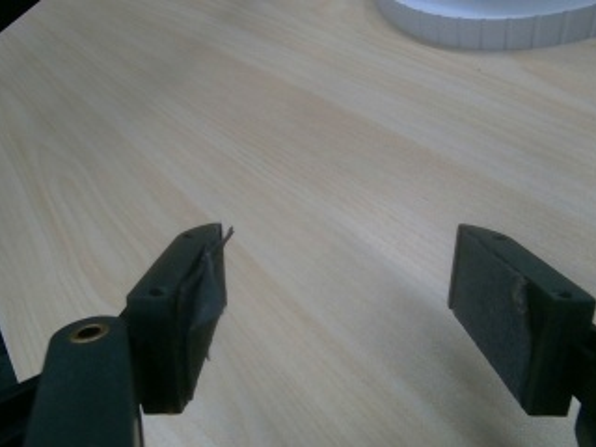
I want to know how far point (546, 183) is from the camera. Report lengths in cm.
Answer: About 14.3 cm.
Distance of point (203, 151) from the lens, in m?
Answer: About 0.216 m.
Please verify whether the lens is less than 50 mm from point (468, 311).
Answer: No.
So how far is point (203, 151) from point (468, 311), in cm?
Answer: About 16.2 cm.
